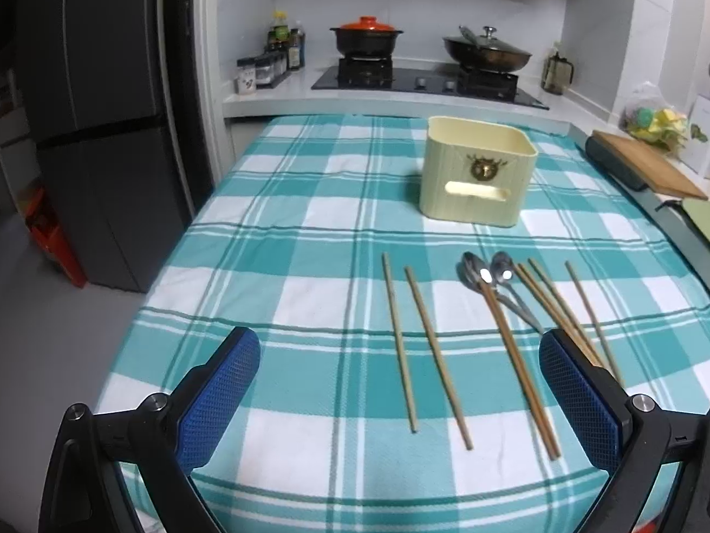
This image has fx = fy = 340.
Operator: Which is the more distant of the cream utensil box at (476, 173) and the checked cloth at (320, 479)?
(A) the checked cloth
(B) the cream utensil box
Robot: (B)
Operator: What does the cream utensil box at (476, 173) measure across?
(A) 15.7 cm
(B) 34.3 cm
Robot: (A)
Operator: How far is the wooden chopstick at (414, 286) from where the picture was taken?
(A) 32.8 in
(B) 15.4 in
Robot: (B)
